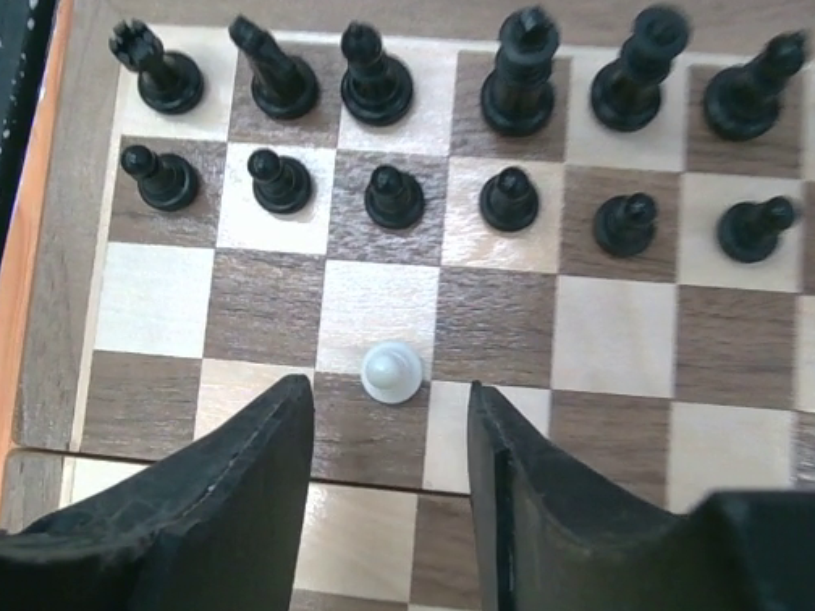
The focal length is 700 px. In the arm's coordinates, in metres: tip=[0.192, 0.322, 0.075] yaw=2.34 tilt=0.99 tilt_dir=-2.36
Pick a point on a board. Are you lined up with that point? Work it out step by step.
Board: at (809, 369)
Going straight down, the gripper lands at: (394, 396)
Offset right in the image ≈ 0.105 m
Offset up in the image ≈ 0.007 m
Image right, in the arm's axes = (cos(yaw), sin(yaw)) = (cos(2.34), sin(2.34)) = (-0.696, 0.718)
Image up, in the arm's axes = (-sin(yaw), cos(yaw)) = (-0.718, -0.696)
Move = offset right * image right + offset up * image up = 0.105 * (-0.696, 0.718) + 0.007 * (-0.718, -0.696) = (-0.078, 0.071) m
Target = tip + move = (0.192, 0.322) + (-0.078, 0.071) = (0.114, 0.393) m
Distance to move = sqrt((-0.078)^2 + 0.071^2) = 0.105 m
Lined up (within 0.02 m)? 0.105 >= 0.02, so no
